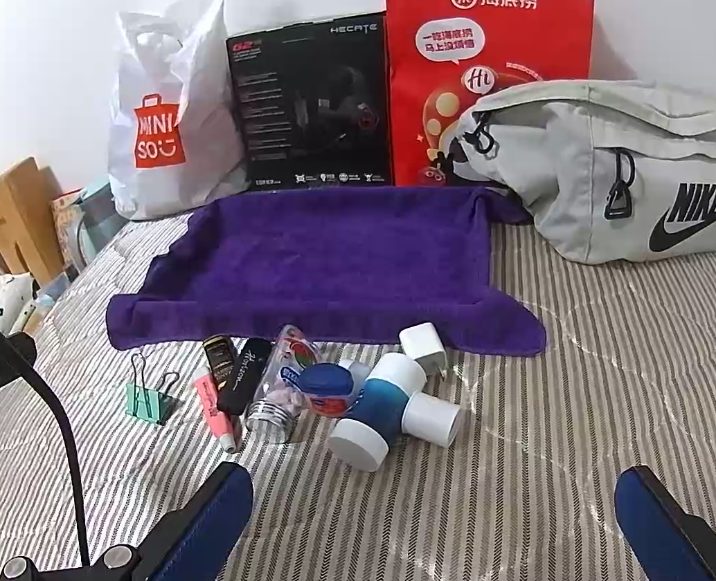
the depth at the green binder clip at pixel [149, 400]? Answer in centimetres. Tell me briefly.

31.0 centimetres, roughly.

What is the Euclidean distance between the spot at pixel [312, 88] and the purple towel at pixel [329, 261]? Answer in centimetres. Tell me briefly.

23.7 centimetres or so.

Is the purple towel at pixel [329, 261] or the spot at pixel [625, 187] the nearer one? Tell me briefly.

the spot at pixel [625, 187]

